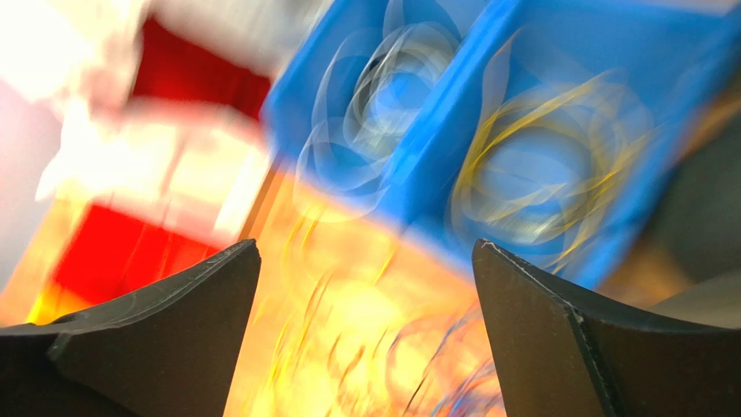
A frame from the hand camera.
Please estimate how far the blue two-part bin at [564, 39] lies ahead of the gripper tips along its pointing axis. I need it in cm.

24.9 cm.

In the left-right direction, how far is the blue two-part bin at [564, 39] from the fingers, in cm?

18.0 cm right.

